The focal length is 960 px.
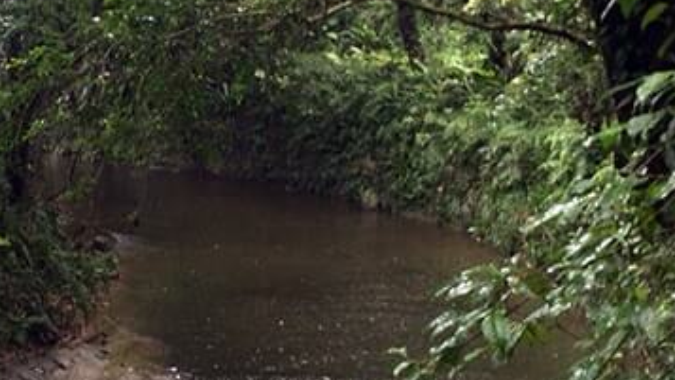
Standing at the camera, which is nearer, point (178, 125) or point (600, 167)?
point (600, 167)

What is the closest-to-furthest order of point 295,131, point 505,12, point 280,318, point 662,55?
1. point 662,55
2. point 280,318
3. point 505,12
4. point 295,131

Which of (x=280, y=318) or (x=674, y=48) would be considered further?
(x=280, y=318)

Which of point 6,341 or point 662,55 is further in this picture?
point 6,341

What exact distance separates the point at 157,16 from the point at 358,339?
206 inches

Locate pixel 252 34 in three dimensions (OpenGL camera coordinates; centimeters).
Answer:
(-41, 75, -462)

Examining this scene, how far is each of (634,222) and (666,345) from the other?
2.42 feet

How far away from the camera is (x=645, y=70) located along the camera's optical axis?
10.3ft

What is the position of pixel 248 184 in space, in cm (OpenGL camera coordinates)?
(-191, 12, -2050)

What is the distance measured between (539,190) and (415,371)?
10.3m

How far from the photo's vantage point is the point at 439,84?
59.6 ft

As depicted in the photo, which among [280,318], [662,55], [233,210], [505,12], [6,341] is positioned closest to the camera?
[662,55]

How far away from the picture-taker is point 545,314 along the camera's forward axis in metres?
2.24

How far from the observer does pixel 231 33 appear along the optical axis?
4.56 metres

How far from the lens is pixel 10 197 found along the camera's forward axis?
8621 millimetres

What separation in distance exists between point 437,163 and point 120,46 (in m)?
12.3

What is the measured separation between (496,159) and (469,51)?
18.2 ft

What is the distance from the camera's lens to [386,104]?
18.5 m

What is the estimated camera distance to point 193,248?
1336 cm

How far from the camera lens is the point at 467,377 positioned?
27.1ft

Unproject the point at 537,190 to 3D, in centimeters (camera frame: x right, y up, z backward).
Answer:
(252, 0, -1263)

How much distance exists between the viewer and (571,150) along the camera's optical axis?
10.8ft

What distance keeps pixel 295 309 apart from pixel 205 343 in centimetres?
158
